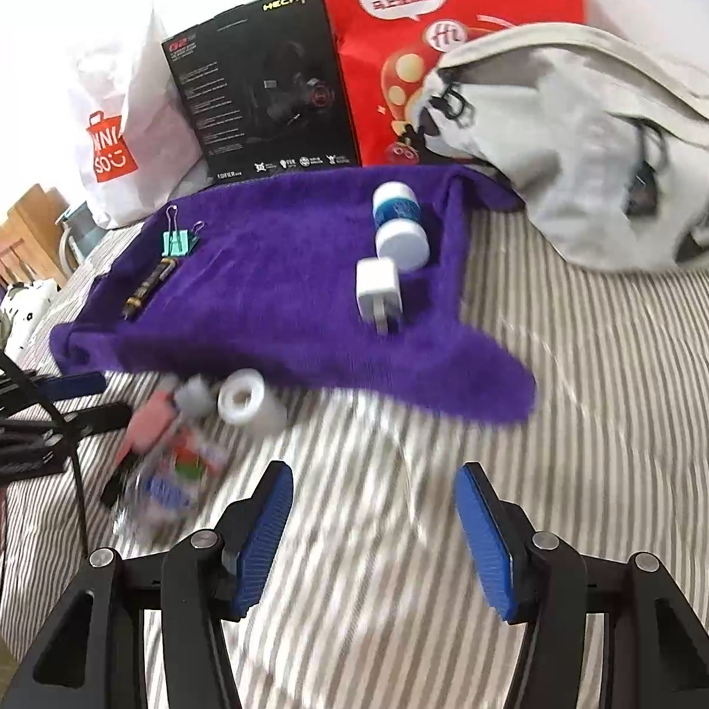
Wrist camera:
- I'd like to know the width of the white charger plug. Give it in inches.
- about 1.0 in
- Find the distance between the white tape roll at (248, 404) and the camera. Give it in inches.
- about 7.1 in
